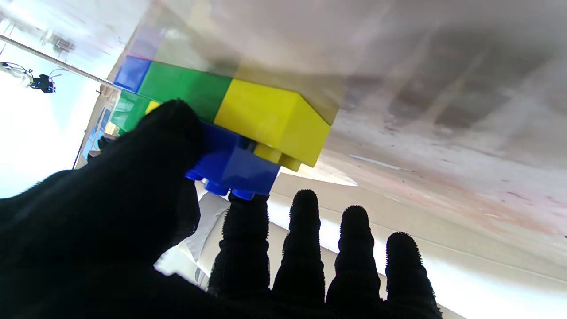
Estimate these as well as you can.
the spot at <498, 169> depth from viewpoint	7.4 cm
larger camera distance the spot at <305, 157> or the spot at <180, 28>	The spot at <305, 157>
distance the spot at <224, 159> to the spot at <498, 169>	8.7 cm
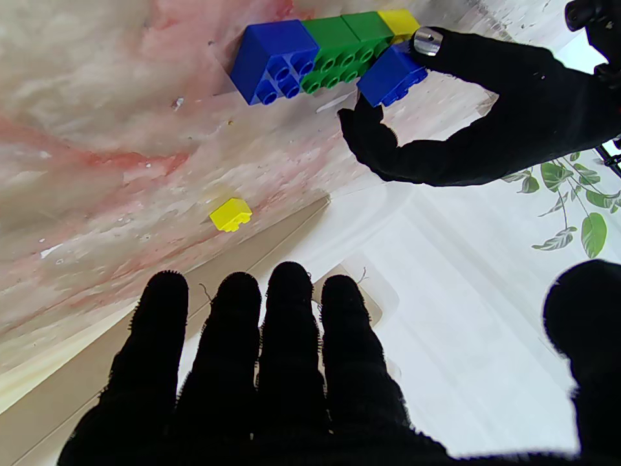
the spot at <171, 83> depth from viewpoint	15.6 cm
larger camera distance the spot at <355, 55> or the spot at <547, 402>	The spot at <547, 402>
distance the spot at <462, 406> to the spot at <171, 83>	64.5 cm
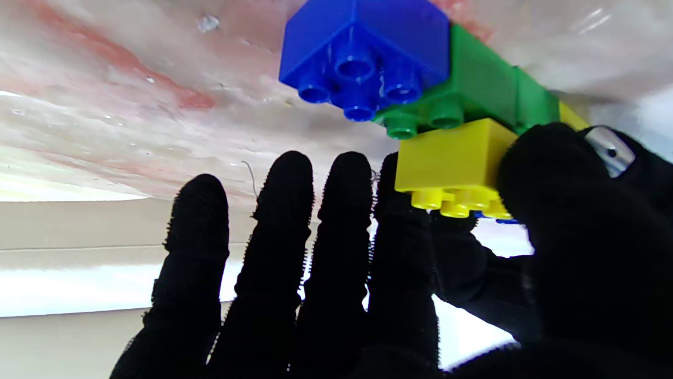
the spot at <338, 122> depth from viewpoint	15.5 cm
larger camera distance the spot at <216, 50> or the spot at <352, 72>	The spot at <216, 50>
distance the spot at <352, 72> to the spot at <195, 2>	5.0 cm
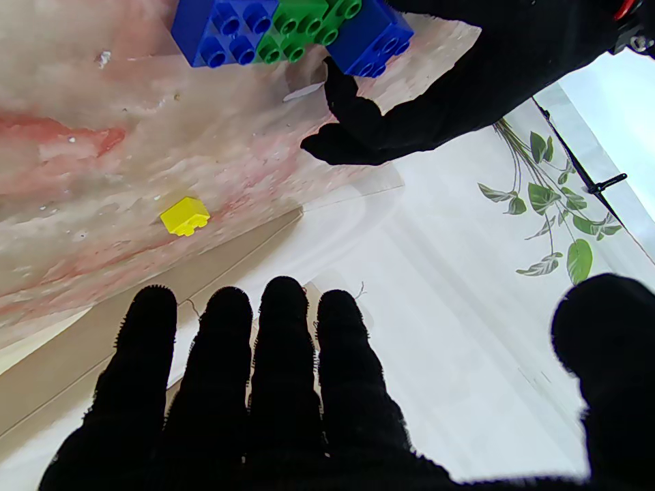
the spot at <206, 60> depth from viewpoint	14.5 cm
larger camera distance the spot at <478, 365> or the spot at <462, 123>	The spot at <478, 365>
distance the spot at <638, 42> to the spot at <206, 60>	23.9 cm
